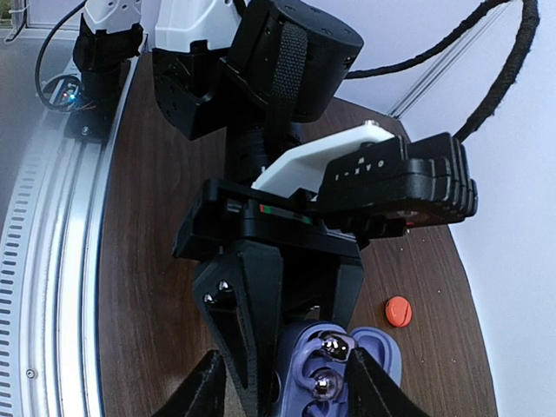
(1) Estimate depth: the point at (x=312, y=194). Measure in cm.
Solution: 14.3
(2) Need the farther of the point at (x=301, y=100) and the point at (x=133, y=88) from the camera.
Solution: point at (x=133, y=88)
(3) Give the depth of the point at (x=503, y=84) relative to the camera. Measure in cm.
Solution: 7.7
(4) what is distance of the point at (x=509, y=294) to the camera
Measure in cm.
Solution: 49.5
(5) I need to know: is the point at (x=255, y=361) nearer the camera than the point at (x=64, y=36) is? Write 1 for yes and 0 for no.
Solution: 1
